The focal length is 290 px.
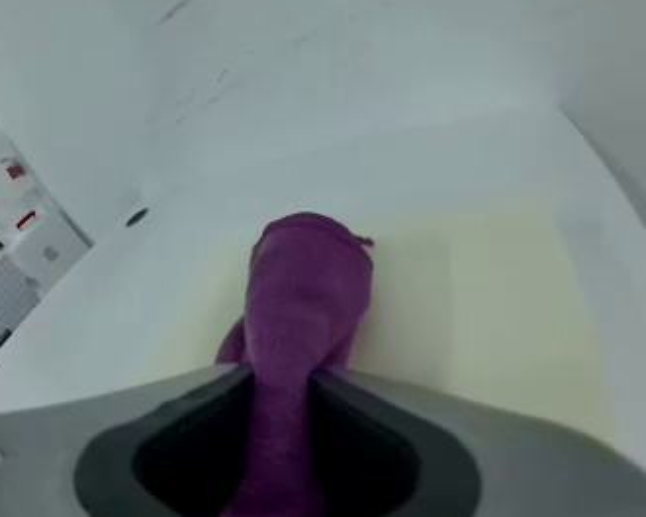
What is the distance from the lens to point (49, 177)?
841 millimetres

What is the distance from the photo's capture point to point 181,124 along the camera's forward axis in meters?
0.50

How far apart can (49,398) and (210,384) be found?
1.252ft

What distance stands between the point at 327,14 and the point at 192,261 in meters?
0.37

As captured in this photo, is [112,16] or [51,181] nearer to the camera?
[112,16]

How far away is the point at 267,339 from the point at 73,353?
0.40 metres

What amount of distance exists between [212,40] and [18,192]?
4.046 feet

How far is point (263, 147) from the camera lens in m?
0.49

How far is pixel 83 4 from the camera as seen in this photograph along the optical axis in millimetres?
333

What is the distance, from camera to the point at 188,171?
1.922 ft

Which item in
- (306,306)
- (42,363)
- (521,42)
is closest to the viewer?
(306,306)

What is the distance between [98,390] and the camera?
25.9cm

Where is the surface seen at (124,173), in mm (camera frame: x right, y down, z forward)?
(-530, -223, 664)

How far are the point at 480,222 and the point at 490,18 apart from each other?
252mm

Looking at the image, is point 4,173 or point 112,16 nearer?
point 112,16

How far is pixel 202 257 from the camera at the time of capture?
36.8cm

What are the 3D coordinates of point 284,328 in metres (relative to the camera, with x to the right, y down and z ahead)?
(-0.013, 0.026, 0.107)

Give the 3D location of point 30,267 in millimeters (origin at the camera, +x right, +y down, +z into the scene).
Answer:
(-1228, 74, 904)

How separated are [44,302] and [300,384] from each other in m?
0.69

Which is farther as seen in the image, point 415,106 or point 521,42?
point 415,106

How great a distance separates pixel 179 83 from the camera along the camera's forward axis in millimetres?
432

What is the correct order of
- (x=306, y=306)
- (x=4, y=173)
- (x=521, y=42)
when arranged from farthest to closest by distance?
(x=4, y=173) > (x=521, y=42) > (x=306, y=306)

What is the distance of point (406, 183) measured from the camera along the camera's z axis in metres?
0.32
